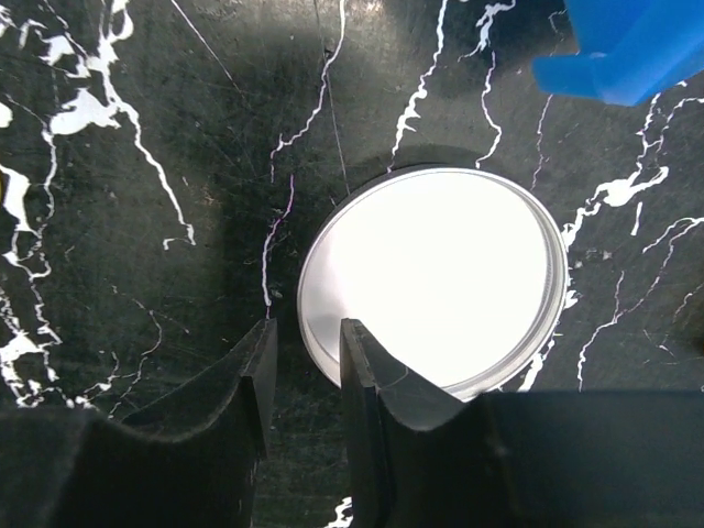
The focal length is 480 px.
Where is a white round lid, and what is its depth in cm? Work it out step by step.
Position in the image: (435, 263)
Edges: (305, 265), (562, 295)
Span in the image = √((562 − 305)² + (295 − 265)²) = 259 px
Actual span ≈ 8.7 cm
Depth = focal length × actual span ÷ span in the image = 480 × 8.7 ÷ 259 = 16.1 cm
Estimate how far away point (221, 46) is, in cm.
12.8
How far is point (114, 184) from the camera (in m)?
0.14
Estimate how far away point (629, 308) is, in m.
0.17
